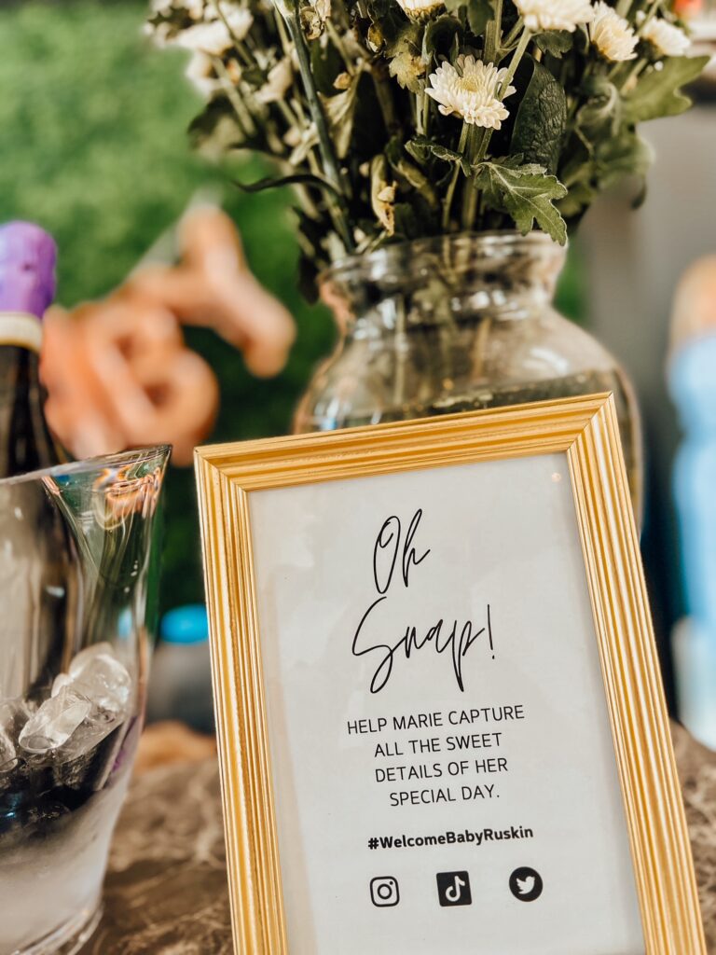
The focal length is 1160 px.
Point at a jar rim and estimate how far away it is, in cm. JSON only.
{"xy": [438, 242], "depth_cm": 49.5}
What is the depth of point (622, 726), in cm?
41.0
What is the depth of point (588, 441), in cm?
42.6
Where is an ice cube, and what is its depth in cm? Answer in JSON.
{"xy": [54, 721], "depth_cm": 44.5}
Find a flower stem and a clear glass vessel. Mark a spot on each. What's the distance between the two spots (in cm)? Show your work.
Flower stem: pixel (320, 126), depth: about 48.0 cm
Clear glass vessel: pixel (458, 339), depth: about 52.4 cm
Difference in the image plane: about 10.2 cm
Depth difference = 52.4 - 48.0 = 4.4 cm
Total distance = sqrt(difference in the image plane^2 + depth difference^2) = sqrt(10.2^2 + 4.4^2) = 11.1 cm
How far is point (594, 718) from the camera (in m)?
0.41
